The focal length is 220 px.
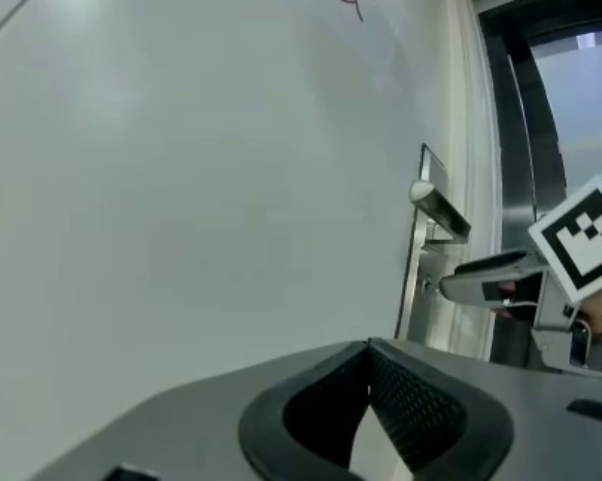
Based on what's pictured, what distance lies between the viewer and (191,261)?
5.45 inches

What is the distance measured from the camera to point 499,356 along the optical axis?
0.36m

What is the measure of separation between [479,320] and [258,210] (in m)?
0.36

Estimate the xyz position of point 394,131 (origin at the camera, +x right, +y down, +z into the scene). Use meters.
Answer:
(0.107, -0.134, 0.238)

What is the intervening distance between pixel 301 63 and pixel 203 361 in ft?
0.80

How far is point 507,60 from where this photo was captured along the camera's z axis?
1.583 ft

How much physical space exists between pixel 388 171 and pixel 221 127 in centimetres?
17.5

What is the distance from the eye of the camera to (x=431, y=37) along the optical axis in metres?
0.31

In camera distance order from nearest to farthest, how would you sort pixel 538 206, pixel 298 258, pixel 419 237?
pixel 298 258, pixel 419 237, pixel 538 206

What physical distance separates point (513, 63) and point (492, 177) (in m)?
0.83

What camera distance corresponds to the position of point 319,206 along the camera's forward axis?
187 mm

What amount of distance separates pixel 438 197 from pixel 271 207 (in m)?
0.14

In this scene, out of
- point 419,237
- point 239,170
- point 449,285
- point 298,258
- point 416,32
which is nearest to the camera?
point 239,170

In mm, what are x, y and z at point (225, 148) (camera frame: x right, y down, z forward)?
(-52, -61, 147)

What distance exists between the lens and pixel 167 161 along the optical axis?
5.11 inches

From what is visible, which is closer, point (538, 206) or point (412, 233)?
point (412, 233)

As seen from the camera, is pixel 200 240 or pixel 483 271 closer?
pixel 200 240

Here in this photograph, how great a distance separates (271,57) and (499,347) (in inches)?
26.43

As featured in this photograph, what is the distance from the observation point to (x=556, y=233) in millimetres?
88

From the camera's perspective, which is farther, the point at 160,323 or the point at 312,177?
the point at 312,177

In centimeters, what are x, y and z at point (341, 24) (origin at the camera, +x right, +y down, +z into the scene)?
(3.1, -24.6, 19.3)

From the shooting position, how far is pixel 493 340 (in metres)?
0.38

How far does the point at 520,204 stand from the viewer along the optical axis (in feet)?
1.39
